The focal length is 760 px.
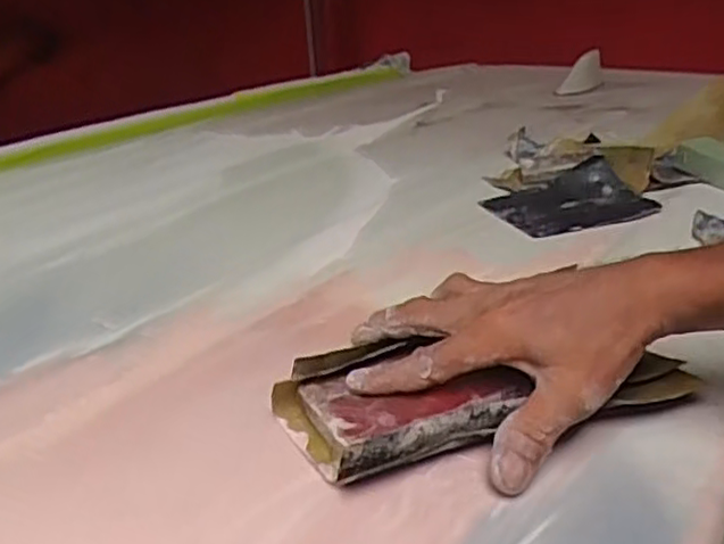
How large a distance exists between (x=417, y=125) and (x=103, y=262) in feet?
1.881

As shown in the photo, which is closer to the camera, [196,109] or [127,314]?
[127,314]

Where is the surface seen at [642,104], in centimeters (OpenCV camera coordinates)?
(45.9, -27.4, 121.6)

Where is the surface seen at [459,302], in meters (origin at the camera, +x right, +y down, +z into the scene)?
(0.056, 0.017, 0.432)

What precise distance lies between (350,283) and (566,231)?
0.214 meters

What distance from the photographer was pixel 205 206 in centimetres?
79.9

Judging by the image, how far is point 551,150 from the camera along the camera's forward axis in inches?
32.90

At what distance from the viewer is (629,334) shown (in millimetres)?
379

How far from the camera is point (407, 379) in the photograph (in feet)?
1.349

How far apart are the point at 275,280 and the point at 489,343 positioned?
260mm

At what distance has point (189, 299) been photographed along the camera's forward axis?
1.892 feet

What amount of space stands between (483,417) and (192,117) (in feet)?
3.026

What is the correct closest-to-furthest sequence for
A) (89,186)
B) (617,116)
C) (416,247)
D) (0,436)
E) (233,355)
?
1. (0,436)
2. (233,355)
3. (416,247)
4. (89,186)
5. (617,116)

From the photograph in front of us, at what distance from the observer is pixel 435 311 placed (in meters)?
0.435

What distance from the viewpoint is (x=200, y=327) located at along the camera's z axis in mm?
546

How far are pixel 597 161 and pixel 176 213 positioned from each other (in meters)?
0.434

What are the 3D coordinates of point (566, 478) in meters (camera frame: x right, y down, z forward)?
(0.108, 0.108, 0.393)

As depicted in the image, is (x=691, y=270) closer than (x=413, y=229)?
Yes

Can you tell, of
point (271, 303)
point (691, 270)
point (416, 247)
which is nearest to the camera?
point (691, 270)

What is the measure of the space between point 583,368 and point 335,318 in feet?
0.753

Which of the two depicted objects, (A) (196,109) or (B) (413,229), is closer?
(B) (413,229)

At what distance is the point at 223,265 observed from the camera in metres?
0.633

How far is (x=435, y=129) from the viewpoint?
110.4cm
